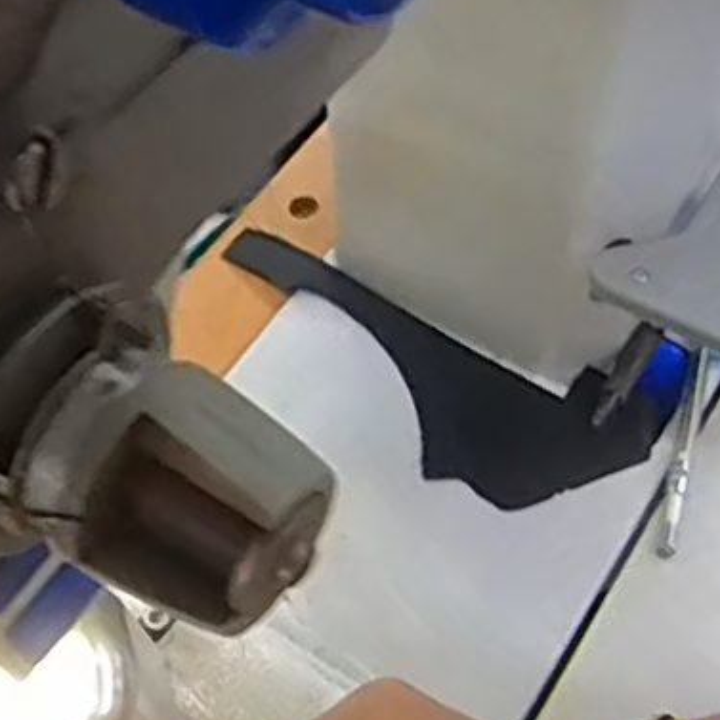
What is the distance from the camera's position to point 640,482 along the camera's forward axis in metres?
0.46

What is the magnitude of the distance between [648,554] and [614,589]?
0.02 m

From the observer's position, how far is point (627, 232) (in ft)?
1.31

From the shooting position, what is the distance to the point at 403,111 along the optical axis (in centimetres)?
38.2

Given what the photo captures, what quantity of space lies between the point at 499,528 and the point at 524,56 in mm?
188

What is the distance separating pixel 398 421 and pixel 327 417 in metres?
0.03

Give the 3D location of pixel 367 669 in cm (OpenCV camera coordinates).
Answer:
(0.3, 11.8, 41.1)

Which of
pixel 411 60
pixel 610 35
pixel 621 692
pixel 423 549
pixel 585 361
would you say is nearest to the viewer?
pixel 610 35

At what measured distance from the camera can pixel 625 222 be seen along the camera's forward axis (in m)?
0.40

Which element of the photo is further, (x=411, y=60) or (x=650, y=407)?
(x=650, y=407)

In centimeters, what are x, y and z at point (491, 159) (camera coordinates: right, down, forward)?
(4.6, -6.9, 38.5)

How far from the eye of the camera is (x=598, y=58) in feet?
1.08

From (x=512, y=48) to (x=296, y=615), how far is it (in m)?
0.22

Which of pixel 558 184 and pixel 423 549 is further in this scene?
pixel 423 549

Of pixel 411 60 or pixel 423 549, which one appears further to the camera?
pixel 423 549

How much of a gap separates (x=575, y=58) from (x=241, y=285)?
8.88 inches

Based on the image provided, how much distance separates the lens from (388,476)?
45.5cm

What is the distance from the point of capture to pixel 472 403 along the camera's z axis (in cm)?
47.0

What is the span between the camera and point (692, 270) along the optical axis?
0.39 m

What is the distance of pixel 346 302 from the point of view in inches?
19.67

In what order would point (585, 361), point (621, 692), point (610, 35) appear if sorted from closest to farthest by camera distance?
point (610, 35) < point (621, 692) < point (585, 361)

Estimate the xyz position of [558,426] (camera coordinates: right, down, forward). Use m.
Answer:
(0.085, 0.029, 0.470)

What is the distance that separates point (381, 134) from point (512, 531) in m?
0.16
